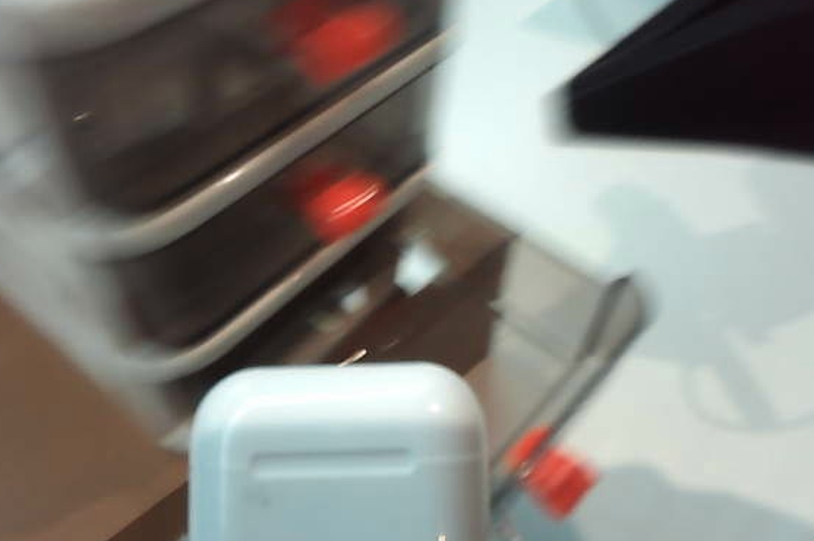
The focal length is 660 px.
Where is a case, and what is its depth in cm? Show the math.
Location: (338, 515)
Endpoints: (189, 511), (489, 511)
Size in the image = 489 - 189 = 300 px
Actual size ~ 4.3 cm
Distance = focal length * actual size / size in the image = 660 * 4.3 / 300 = 9.5 cm
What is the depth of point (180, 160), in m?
0.158
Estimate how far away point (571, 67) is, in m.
0.548
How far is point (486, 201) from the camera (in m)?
0.447
